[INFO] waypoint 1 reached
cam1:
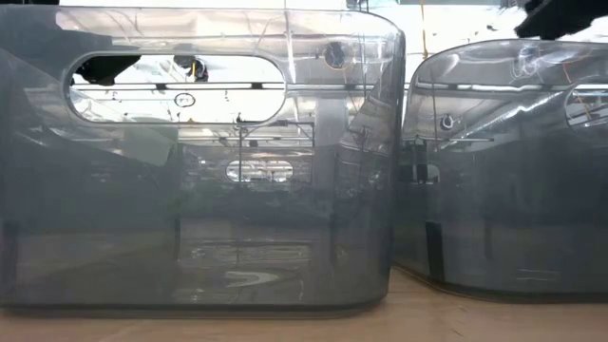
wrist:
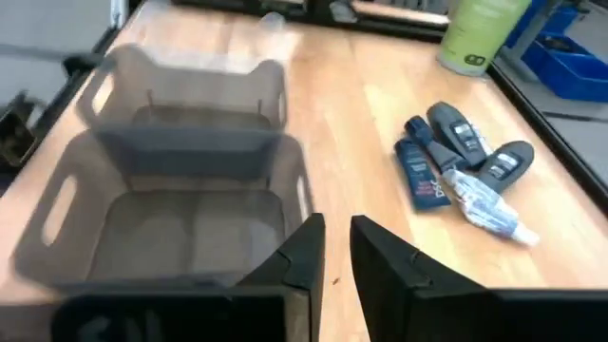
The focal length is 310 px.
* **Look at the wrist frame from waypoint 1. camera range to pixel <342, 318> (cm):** 28.1
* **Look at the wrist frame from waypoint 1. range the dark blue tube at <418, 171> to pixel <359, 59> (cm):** 31.4
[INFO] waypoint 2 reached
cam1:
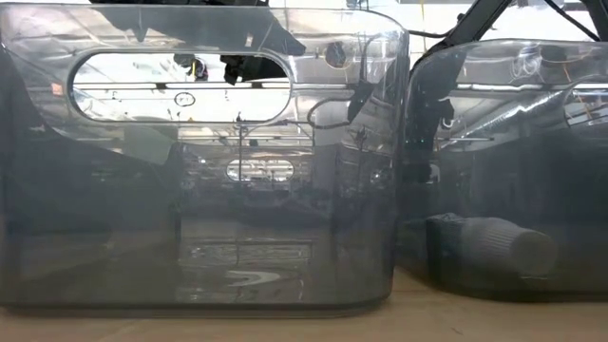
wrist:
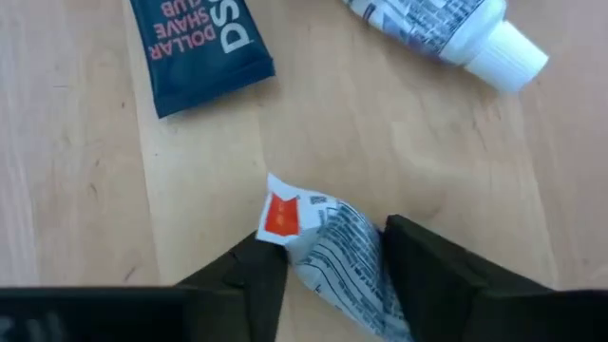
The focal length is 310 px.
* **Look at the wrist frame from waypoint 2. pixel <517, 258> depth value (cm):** 8.9
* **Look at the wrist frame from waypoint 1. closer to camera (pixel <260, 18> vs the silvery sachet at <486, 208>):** silvery sachet at <486, 208>
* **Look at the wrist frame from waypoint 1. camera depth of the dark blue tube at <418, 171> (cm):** 39.4
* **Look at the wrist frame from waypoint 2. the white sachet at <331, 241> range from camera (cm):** 8.1
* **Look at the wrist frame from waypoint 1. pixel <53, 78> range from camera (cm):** 43.1
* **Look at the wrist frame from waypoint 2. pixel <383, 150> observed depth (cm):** 9.0
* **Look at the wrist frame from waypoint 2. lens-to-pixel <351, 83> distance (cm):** 8.9
